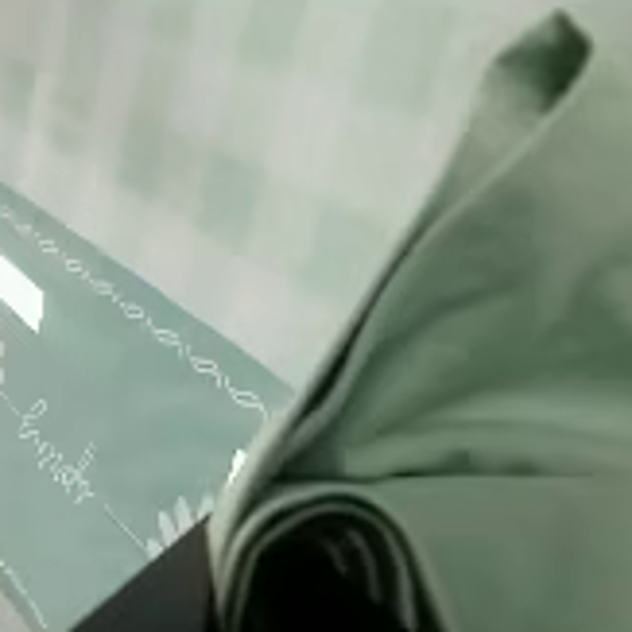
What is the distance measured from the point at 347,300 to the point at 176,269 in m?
0.123

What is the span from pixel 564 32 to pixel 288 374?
0.171 m

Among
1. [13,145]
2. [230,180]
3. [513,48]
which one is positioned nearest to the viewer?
[513,48]

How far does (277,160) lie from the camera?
1.261ft

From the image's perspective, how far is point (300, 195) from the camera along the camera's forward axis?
37.4 centimetres

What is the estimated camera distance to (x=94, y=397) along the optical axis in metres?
0.513

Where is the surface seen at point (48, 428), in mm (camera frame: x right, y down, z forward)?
(-173, 73, 559)

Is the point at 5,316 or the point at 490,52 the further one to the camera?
the point at 5,316

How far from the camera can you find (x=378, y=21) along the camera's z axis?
0.339 m

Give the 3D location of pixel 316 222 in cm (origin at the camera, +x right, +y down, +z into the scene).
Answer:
(0.0, -3.8, 36.8)

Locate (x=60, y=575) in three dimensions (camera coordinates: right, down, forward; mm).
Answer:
(-164, 168, 553)

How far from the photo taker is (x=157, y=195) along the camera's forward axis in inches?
17.93

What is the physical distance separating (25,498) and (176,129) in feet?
0.966

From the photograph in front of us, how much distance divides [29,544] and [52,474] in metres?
0.068

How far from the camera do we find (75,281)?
1.725 ft

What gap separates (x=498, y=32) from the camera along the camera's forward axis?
300 millimetres

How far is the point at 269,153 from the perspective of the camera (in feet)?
1.272

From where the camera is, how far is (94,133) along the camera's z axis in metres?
0.503

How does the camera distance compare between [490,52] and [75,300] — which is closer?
[490,52]

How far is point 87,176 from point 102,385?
0.122 metres

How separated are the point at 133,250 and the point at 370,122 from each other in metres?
0.180

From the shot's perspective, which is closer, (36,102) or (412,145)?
(412,145)

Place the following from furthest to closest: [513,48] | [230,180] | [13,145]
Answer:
[13,145]
[230,180]
[513,48]
